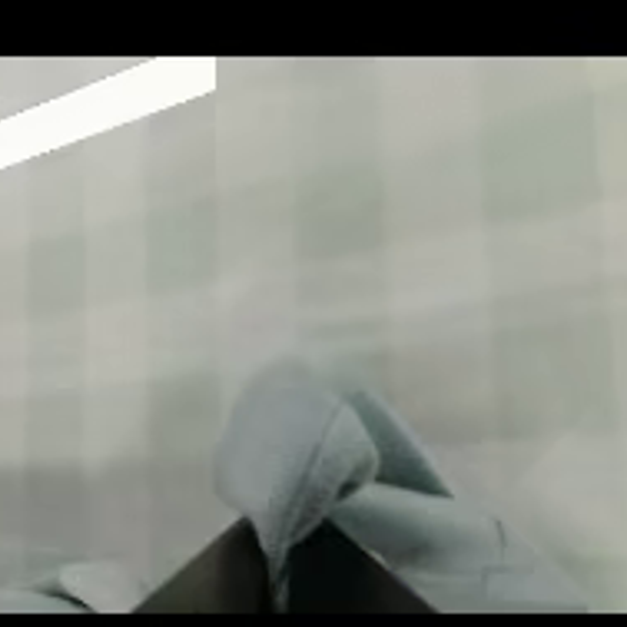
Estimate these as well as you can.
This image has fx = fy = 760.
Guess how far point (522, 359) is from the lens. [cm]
about 26.2cm
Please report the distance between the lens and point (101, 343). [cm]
about 34.8cm
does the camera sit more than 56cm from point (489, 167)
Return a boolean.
false
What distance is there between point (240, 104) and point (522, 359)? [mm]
about 165mm
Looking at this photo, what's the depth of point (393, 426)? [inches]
about 10.9in
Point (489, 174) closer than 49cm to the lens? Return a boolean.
true
